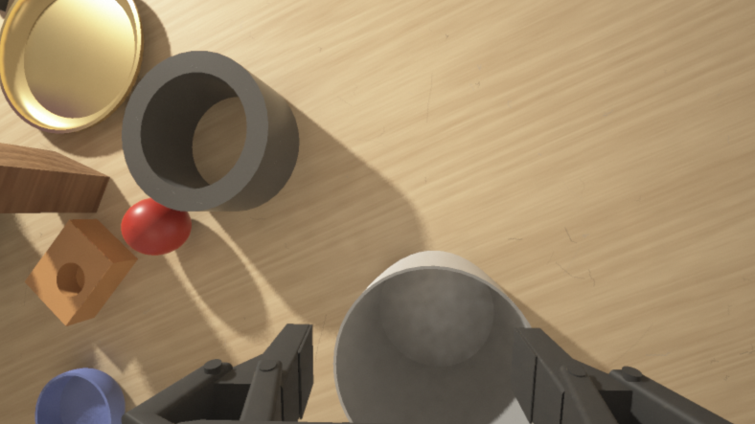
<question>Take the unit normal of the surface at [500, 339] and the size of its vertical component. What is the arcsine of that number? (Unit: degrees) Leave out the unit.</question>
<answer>4</answer>
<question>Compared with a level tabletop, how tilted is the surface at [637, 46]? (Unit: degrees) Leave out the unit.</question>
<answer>0</answer>
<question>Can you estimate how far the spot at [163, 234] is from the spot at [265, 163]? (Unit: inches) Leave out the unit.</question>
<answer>3.6</answer>
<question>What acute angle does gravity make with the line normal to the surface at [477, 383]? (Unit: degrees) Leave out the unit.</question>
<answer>87</answer>
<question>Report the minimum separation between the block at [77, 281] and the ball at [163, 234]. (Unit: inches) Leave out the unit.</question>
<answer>1.0</answer>
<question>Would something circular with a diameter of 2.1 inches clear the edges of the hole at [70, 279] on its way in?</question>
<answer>No.</answer>
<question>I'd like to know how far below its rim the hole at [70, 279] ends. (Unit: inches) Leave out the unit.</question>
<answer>0.6</answer>
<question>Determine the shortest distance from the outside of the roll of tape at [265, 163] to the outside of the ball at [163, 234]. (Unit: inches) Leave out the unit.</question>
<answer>0.2</answer>
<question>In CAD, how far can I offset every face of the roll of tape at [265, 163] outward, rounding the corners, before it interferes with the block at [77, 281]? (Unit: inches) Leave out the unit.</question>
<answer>2.8</answer>
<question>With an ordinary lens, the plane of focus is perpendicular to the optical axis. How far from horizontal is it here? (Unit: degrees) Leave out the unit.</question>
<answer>10</answer>
